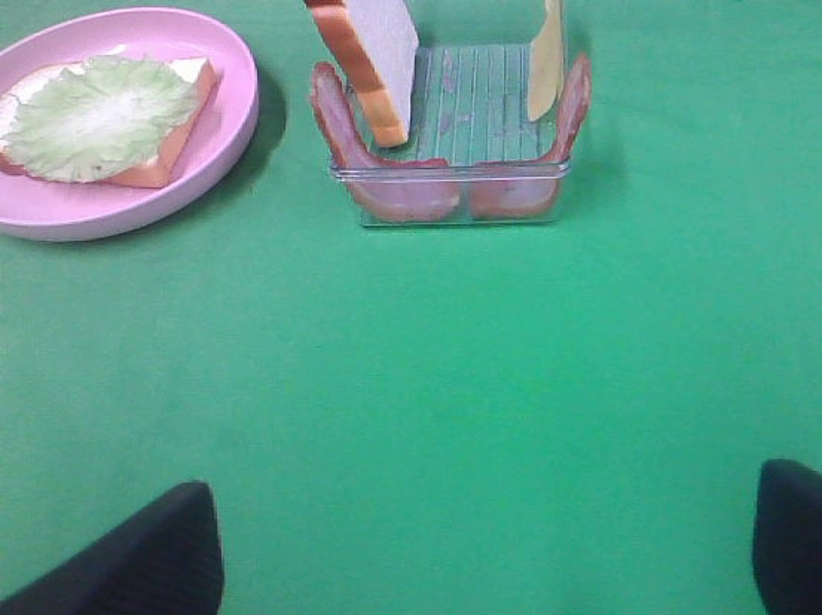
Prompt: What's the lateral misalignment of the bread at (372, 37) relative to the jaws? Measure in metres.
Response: 0.052 left

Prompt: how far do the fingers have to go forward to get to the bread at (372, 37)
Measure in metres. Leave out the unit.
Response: 0.364

